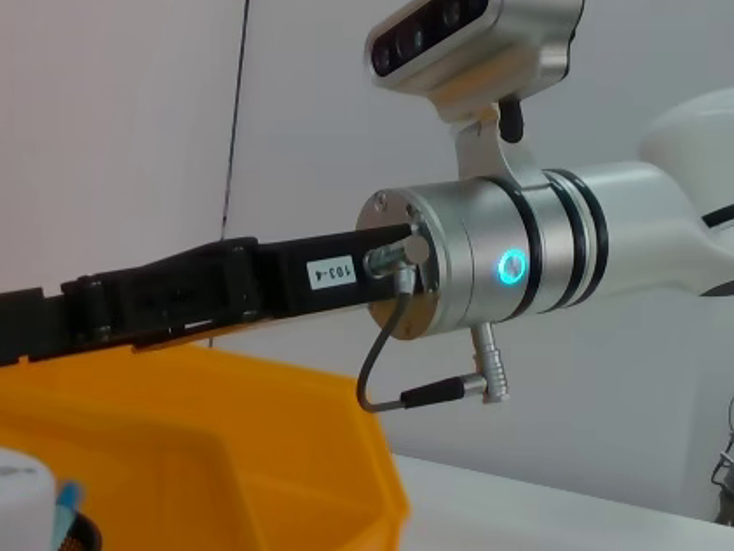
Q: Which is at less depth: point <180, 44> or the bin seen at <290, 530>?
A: the bin seen at <290, 530>
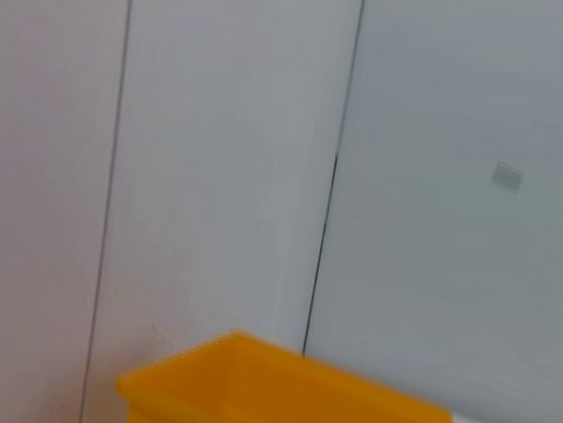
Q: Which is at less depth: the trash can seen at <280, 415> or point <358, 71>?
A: the trash can seen at <280, 415>
